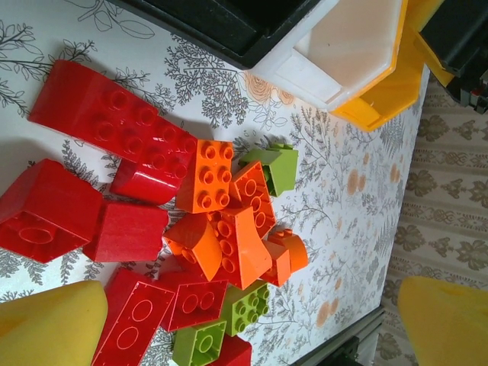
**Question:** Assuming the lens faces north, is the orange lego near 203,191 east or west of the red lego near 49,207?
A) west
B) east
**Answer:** B

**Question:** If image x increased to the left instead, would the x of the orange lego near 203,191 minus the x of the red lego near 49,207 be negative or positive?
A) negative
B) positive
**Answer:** A

